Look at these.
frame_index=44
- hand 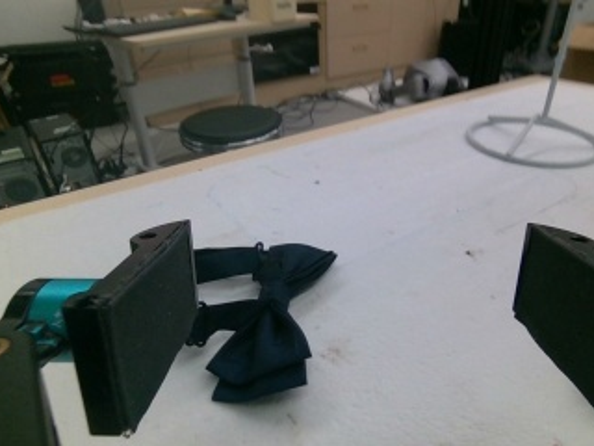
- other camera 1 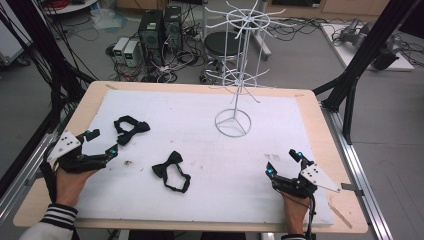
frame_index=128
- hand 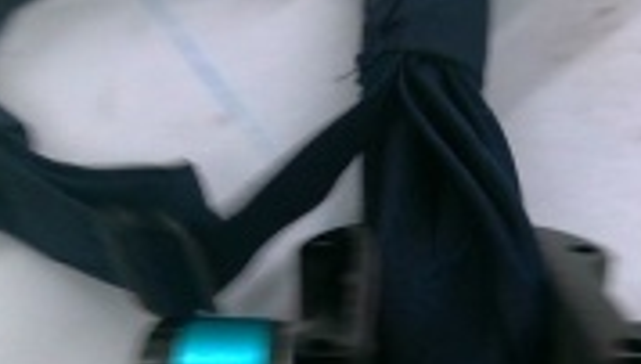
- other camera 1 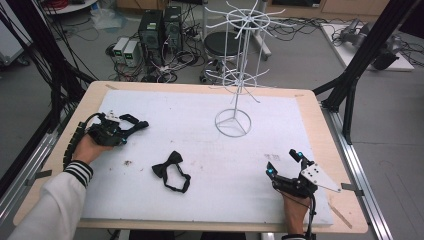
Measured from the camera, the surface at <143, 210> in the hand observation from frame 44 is 0.352 m away.
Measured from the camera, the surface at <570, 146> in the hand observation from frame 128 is 0.118 m away.
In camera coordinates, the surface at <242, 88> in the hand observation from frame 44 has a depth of 2.052 m.
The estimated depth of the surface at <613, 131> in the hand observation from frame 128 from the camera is 0.118 m.
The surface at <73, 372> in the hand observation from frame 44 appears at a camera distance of 0.214 m.
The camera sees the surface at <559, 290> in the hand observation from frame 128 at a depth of 0.080 m.
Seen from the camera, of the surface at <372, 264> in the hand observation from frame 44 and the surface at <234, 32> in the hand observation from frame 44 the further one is the surface at <234, 32> in the hand observation from frame 44.
